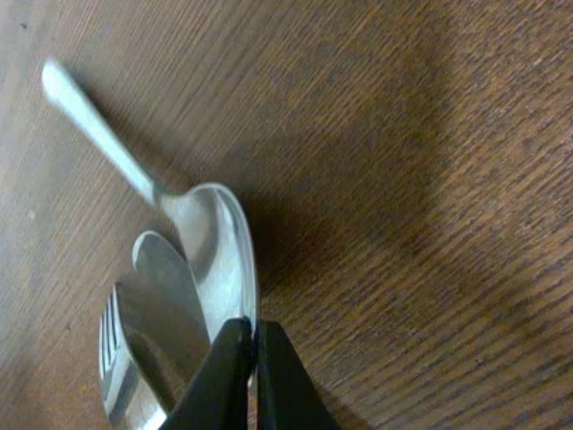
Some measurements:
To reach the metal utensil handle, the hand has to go left.
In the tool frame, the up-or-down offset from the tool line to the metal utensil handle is 0.013 m up.
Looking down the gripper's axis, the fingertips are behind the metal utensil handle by 0.144 m.
